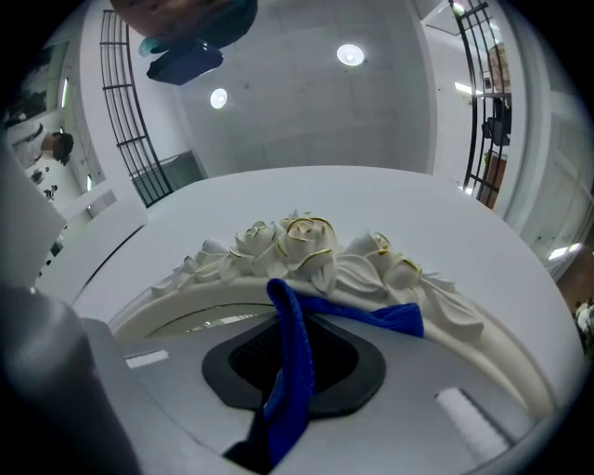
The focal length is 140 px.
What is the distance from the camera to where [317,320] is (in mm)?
87

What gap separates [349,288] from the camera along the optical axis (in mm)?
89

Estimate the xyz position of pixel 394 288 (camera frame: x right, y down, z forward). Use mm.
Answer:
(64, 31, 77)

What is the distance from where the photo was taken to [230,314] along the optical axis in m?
0.139

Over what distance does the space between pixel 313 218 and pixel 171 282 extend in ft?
0.566

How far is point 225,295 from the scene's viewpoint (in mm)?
124

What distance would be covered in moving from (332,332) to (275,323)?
38 mm

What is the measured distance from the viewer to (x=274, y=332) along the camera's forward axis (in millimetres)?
81

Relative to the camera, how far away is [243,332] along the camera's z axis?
69 mm

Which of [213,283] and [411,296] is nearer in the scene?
[411,296]

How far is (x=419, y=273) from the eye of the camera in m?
0.074

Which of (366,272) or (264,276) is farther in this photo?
(264,276)

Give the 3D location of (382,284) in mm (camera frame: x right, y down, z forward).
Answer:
(57, 29, 81)

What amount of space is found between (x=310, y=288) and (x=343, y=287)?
0.024 m

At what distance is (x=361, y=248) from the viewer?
0.097 metres

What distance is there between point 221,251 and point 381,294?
14.6 centimetres

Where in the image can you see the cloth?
(399, 320)

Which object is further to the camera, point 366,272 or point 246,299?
point 246,299
